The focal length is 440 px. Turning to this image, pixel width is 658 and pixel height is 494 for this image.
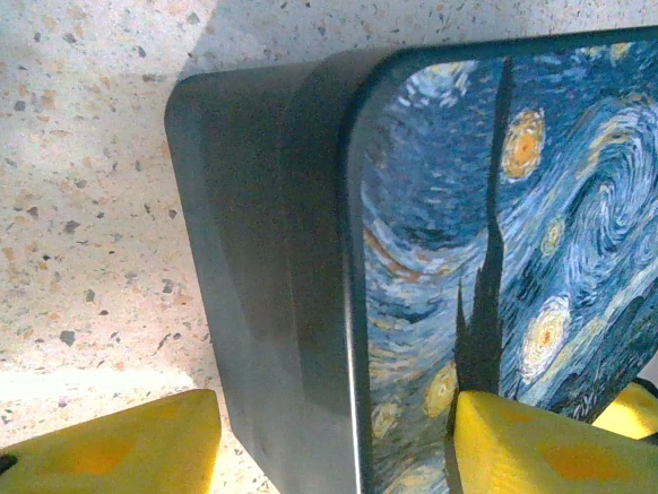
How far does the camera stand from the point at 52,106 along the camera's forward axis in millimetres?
95

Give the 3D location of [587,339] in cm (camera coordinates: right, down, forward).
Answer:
(7.4, 2.7, 12.5)

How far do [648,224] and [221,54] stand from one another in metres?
0.130

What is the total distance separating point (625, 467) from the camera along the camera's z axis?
6.1 cm

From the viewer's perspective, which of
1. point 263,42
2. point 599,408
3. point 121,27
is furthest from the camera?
point 599,408

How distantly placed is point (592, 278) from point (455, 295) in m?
0.060

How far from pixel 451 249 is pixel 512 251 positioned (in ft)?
0.063

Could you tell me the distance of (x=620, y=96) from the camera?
9.2 cm

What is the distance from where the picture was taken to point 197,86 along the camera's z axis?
0.099 metres

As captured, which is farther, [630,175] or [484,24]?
[484,24]

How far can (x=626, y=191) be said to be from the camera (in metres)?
0.110

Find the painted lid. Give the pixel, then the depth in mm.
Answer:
(510, 207), 78 mm

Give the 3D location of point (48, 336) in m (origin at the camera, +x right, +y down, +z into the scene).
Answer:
(-0.069, 0.022, 0.107)

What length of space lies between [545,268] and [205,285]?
0.281 ft

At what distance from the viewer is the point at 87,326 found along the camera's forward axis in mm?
112

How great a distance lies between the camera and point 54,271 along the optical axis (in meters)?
0.104

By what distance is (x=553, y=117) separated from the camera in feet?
0.256

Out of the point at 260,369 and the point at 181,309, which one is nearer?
the point at 260,369
